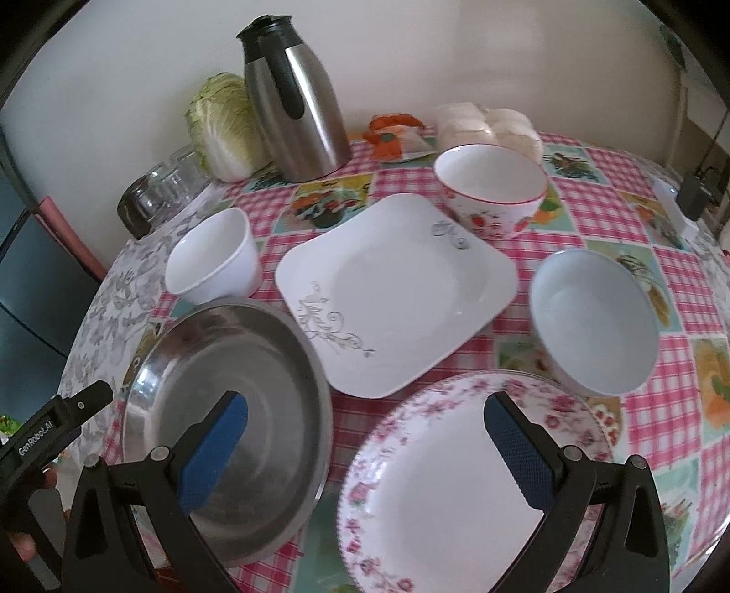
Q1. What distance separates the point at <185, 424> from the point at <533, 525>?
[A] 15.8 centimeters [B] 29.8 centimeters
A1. [B] 29.8 centimeters

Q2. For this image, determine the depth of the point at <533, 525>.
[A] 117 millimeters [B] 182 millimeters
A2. [A] 117 millimeters

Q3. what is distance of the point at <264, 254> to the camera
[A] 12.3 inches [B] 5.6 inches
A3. [A] 12.3 inches

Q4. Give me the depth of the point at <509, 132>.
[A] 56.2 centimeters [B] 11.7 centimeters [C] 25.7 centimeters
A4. [C] 25.7 centimeters

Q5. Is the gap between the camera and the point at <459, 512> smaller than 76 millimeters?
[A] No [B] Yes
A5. [A] No

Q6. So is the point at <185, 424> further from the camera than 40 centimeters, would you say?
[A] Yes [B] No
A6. [B] No

